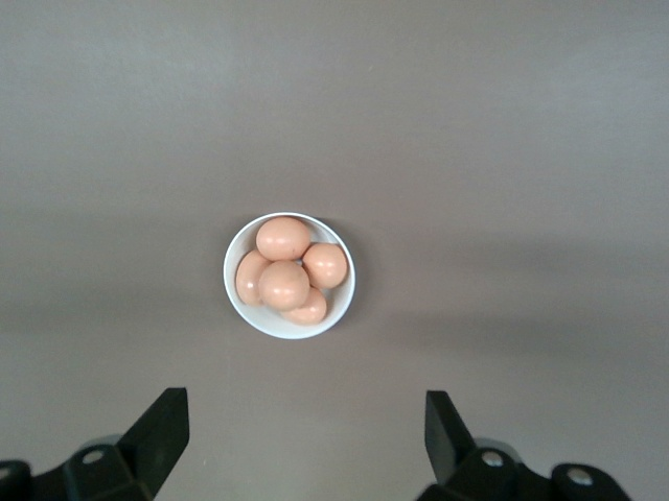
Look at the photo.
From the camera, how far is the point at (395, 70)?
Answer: 14.0 inches
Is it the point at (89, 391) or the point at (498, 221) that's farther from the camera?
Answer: the point at (89, 391)
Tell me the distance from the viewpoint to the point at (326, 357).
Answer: 16.9 inches
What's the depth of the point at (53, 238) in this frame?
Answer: 16.4 inches
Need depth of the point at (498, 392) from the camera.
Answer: 16.8 inches
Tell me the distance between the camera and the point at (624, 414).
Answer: 16.7 inches
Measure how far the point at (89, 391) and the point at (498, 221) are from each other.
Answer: 19.0 inches
